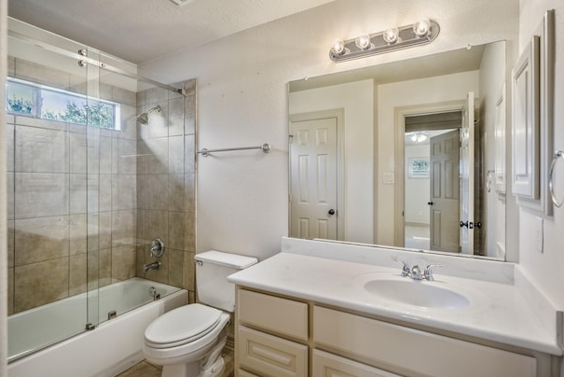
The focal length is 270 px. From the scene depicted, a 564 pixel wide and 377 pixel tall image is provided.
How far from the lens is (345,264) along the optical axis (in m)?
1.55

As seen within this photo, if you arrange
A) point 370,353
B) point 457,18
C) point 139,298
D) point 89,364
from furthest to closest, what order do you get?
point 139,298 > point 89,364 > point 457,18 > point 370,353

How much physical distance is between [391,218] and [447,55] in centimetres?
91

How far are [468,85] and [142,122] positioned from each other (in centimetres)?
249

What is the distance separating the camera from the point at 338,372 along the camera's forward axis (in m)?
1.10

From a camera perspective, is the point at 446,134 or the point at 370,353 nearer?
the point at 370,353

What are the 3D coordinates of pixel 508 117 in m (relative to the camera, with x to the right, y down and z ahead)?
(1.06, -0.34, 1.23)

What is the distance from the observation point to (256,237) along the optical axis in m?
1.98

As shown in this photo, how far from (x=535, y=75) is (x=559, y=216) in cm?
47

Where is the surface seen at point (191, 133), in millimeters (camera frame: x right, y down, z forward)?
(-767, -465, 2281)

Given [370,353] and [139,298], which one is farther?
[139,298]

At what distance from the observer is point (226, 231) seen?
2107mm

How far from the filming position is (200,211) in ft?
7.37

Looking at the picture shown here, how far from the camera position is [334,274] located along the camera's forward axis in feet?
4.52

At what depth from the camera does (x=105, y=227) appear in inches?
92.0

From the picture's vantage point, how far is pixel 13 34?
5.48ft

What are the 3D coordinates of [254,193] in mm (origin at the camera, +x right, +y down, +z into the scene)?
(-205, 37, 1981)

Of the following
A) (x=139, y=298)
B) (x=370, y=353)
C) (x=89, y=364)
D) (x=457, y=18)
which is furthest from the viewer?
(x=139, y=298)

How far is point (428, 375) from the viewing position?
3.05ft

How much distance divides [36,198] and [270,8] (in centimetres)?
210

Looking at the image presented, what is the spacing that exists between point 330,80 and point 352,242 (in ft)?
3.32

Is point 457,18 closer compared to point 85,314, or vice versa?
point 457,18

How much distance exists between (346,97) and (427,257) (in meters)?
1.02
